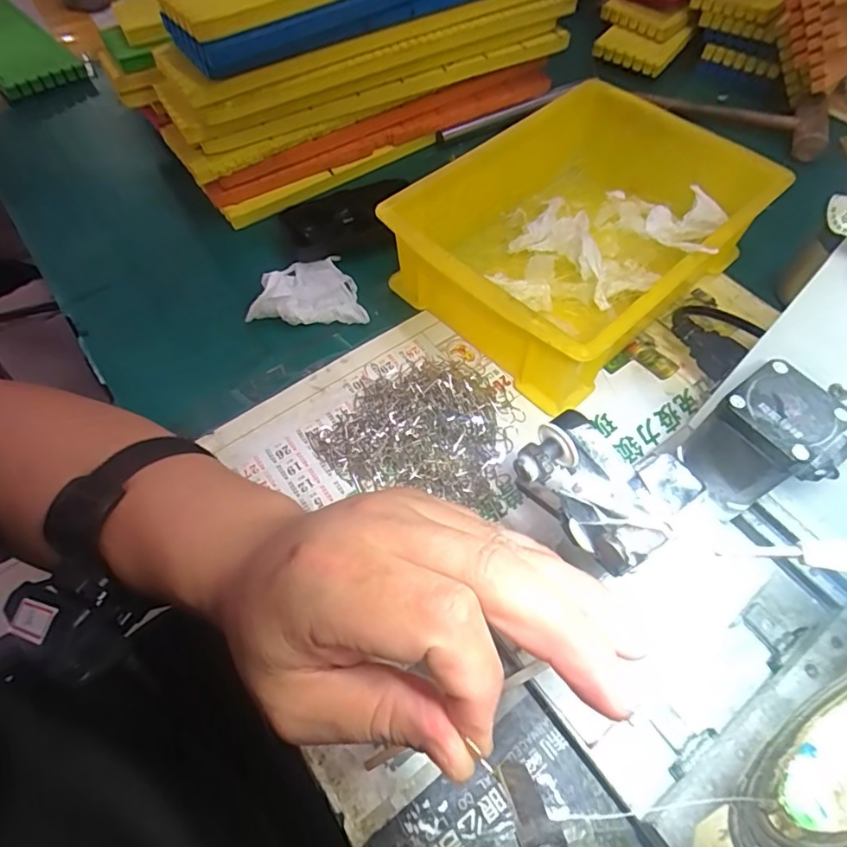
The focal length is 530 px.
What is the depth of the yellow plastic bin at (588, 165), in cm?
38.9
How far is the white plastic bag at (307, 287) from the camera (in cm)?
39.4
